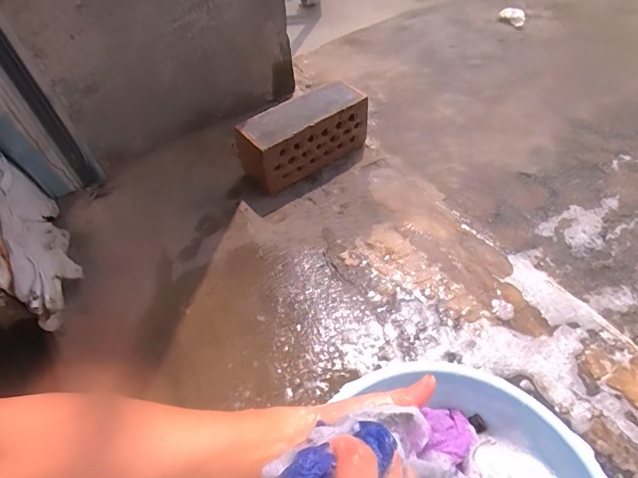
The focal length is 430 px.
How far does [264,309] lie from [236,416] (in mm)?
275

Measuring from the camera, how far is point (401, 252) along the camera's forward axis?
65.4cm

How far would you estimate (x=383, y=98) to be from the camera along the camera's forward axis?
0.927 m

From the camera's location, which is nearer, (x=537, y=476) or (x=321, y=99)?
(x=537, y=476)

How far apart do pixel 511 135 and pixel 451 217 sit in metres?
0.258

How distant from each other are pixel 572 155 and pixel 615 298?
318mm

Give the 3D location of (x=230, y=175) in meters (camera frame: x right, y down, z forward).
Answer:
(-0.161, -0.114, 0.769)

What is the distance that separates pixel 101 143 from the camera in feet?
2.490

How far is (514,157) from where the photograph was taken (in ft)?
2.573

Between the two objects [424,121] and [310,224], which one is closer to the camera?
[310,224]

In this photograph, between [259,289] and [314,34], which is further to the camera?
[314,34]

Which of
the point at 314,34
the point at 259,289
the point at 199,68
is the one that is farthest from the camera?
the point at 314,34

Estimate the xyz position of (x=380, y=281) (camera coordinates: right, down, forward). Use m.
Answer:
(0.090, 0.062, 0.621)

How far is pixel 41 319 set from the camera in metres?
0.519

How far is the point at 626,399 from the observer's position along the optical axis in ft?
1.640

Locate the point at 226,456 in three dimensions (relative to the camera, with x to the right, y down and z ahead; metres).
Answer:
(-0.065, 0.154, 0.300)

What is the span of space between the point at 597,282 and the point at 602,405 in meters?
0.187

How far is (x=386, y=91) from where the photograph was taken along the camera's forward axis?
3.111 ft

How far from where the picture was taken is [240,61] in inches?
31.40

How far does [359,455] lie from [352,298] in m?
0.359

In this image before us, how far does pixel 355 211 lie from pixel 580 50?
80.0 cm

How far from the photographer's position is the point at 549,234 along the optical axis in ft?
2.204

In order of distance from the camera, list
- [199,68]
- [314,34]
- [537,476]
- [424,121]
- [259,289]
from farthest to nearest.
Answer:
[314,34] > [424,121] > [199,68] > [259,289] > [537,476]
